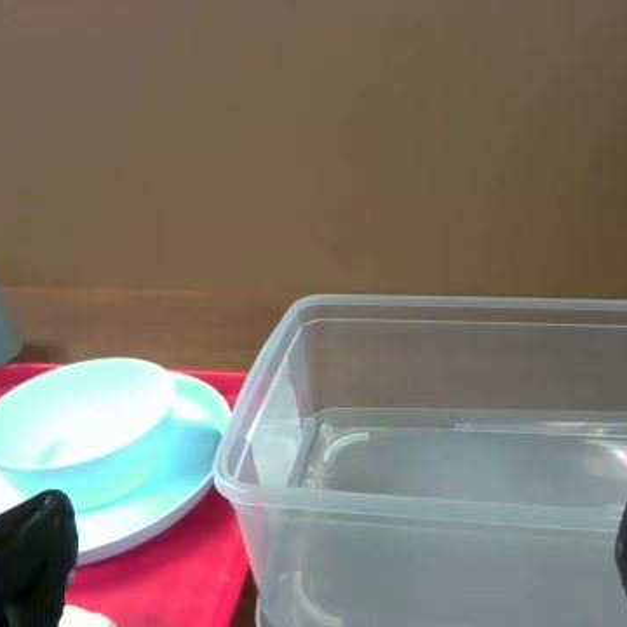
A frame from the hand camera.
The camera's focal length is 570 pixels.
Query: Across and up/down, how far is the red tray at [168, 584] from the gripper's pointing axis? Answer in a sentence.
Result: The gripper should go 3.8 inches to the left and 7.3 inches down.
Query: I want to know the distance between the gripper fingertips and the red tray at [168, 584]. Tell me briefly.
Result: It's 9.8 inches.
